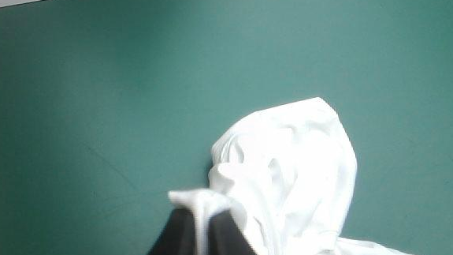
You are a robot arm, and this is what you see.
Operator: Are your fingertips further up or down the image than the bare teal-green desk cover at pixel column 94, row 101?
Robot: down
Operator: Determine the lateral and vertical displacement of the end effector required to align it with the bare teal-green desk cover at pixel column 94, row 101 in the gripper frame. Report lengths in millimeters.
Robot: left: 128 mm, then down: 61 mm
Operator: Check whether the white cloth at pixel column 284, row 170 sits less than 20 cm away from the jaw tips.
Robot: no
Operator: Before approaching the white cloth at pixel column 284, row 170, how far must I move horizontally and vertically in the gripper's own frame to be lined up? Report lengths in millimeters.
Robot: right: 89 mm, then down: 112 mm
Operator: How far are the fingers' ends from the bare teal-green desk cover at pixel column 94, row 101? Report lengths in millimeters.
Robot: 390 mm
